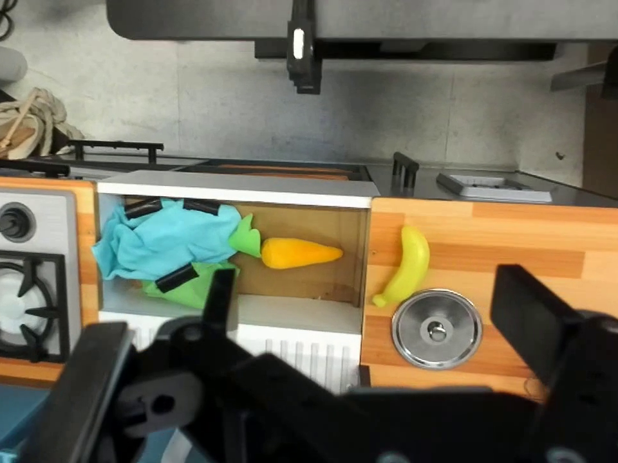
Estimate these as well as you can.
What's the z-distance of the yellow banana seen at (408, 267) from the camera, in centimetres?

Estimated at 52.1 cm.

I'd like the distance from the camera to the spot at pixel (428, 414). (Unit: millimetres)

The spot at pixel (428, 414) sits about 88 mm away.

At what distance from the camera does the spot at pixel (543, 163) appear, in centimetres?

I'd estimate 108.3 cm.

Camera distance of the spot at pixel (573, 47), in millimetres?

Close to 1035 mm.

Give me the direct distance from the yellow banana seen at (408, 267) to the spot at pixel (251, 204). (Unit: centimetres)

I get 23.7 cm.

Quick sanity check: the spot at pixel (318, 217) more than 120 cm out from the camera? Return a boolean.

false

